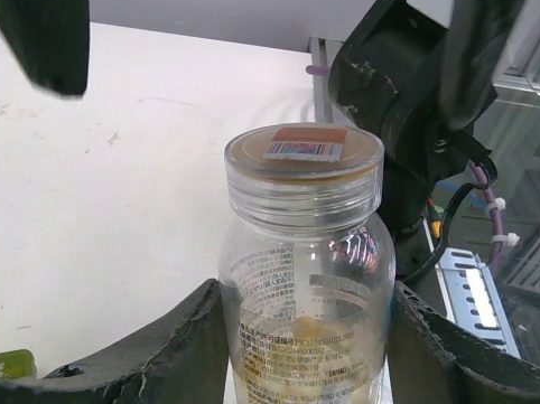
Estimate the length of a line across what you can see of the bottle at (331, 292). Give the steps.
Real size ≈ 4.6 cm
Edges: (222, 292), (391, 292)
Apparent size = 391 - 222 = 169 px
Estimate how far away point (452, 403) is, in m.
0.074
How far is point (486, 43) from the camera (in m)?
0.075
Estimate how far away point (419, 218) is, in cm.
31.8
